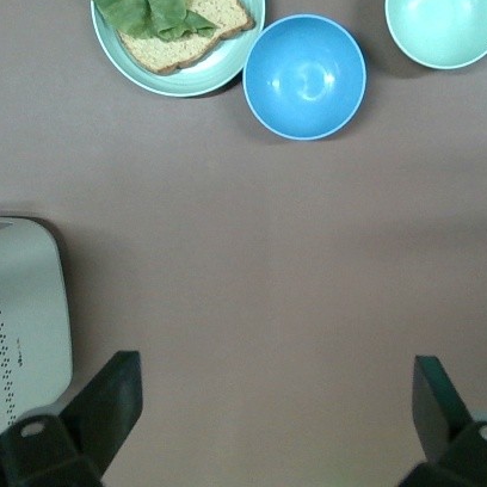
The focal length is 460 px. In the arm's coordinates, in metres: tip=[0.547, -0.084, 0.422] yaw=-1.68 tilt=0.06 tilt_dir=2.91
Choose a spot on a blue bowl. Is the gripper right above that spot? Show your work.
Blue bowl: pixel (306, 76)
Going straight down, the gripper lands at: (301, 205)
Gap right in the picture ≈ 0.009 m
Gap up in the picture ≈ 0.157 m
Picture right, in the arm's axes = (cos(yaw), sin(yaw)) = (cos(-1.68), sin(-1.68)) = (-0.109, -0.994)
Picture up, in the arm's axes = (-sin(yaw), cos(yaw)) = (0.994, -0.109)
Move = gap right × picture right + gap up × picture up = 0.009 × (-0.109, -0.994) + 0.157 × (0.994, -0.109) = (0.155, -0.026) m
Goal = tip + move = (0.547, -0.084) + (0.155, -0.026) = (0.702, -0.110) m
Distance to move = √(0.155² + (-0.026)²) = 0.157 m
Lined up (within 0.02 m)? 0.157 ≥ 0.02, so no
